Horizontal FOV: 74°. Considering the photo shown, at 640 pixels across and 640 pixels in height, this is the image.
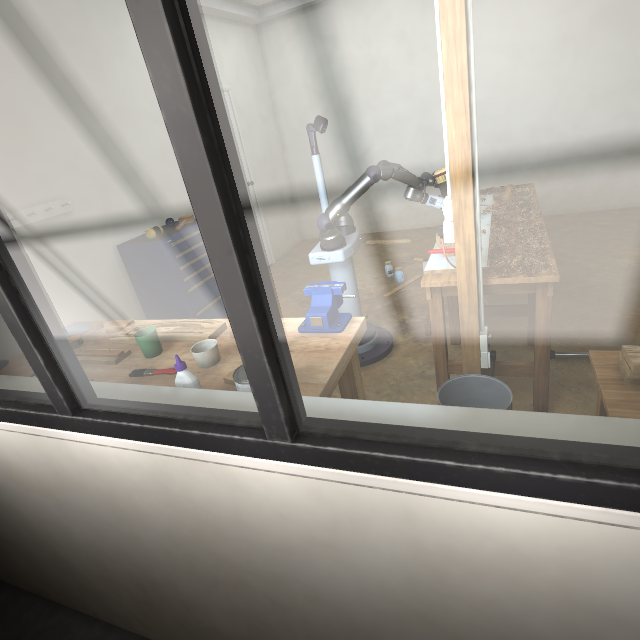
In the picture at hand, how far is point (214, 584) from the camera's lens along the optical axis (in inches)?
43.56

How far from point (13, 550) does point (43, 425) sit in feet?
3.134

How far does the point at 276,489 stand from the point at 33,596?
168.8cm

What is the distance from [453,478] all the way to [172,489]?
2.094 feet

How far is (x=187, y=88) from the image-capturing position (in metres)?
0.503

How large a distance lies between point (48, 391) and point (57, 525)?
63.3cm

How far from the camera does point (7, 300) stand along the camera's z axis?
2.757ft

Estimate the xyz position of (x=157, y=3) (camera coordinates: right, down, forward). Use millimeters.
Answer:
(-180, -351, 468)

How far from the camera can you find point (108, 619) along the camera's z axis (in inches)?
61.77

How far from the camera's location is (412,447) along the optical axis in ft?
2.196

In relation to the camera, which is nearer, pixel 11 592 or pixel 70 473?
pixel 70 473

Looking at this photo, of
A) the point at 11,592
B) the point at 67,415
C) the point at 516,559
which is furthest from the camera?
the point at 11,592

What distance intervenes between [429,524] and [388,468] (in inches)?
5.09

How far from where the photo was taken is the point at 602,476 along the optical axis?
0.556m

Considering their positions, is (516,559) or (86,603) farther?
(86,603)

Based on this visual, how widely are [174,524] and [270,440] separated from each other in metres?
0.477

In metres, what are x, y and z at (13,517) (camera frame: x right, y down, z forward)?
(-1.031, 0.664, 1.418)

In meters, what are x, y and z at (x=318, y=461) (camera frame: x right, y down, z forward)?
(-0.003, 0.245, 0.730)

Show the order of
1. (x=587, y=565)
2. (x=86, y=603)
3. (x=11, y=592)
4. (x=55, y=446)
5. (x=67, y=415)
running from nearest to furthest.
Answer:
(x=587, y=565), (x=67, y=415), (x=55, y=446), (x=86, y=603), (x=11, y=592)

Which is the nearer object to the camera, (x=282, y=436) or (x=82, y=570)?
(x=282, y=436)

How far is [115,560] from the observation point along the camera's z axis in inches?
50.14

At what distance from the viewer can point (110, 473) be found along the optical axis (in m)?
1.024

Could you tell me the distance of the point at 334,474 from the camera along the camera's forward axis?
0.731 m
